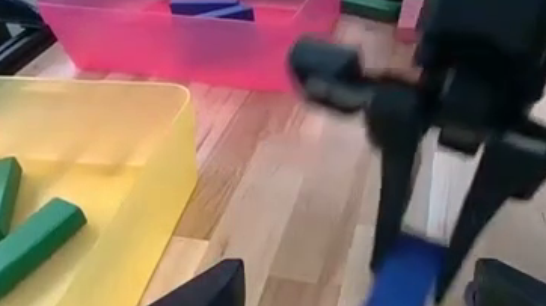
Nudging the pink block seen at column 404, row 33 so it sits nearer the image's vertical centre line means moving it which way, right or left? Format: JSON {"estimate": "left"}
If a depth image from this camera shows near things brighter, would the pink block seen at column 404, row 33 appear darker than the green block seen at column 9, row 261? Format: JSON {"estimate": "yes"}
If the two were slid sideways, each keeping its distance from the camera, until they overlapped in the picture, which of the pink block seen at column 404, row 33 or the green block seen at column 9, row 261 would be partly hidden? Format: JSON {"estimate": "the pink block"}
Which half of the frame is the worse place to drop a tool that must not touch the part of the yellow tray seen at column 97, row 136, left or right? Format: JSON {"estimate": "left"}
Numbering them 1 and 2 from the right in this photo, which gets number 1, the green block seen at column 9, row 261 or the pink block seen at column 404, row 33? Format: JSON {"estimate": "the pink block"}
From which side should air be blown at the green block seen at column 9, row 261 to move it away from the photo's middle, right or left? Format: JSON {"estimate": "right"}
